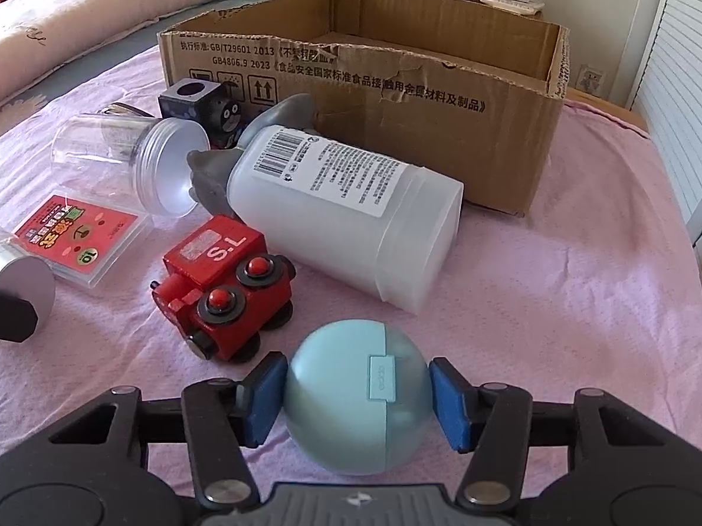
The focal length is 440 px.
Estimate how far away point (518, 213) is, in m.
0.225
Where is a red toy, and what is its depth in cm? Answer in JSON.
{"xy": [224, 291], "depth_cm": 15.2}
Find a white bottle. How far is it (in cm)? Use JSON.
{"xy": [368, 219], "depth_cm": 14.5}
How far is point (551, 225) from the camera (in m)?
0.236
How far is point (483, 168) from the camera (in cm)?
21.7
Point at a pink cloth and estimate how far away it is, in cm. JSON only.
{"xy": [584, 291], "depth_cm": 20.1}
